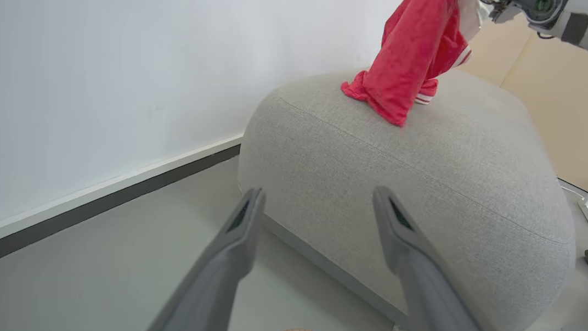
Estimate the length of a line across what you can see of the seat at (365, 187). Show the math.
True size ≈ 55.1 cm
Opposite edges: (238, 169), (572, 217)
Size in the image = sqrt((572 - 238)^2 + (217 - 169)^2) = 337 px
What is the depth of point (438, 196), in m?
0.377
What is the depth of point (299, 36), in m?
0.809
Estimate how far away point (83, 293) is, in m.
0.430
